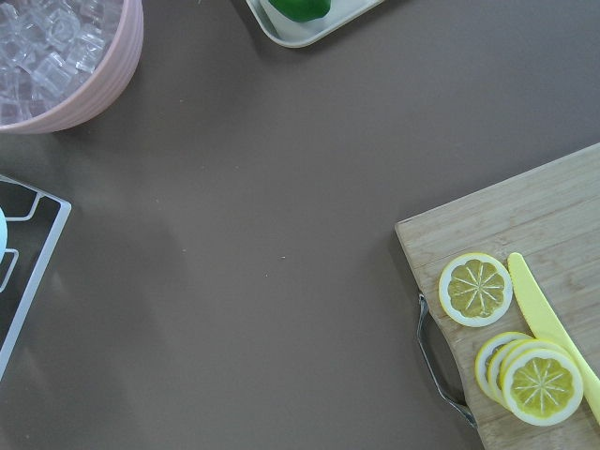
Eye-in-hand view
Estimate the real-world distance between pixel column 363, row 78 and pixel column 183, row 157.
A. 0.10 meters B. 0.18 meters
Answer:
B. 0.18 meters
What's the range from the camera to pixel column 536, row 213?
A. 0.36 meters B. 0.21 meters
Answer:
A. 0.36 meters
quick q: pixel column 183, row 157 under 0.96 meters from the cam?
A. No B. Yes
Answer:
B. Yes
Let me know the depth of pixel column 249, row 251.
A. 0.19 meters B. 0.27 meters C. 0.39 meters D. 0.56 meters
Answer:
C. 0.39 meters
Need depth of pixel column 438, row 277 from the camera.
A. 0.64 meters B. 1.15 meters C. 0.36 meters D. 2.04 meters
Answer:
C. 0.36 meters
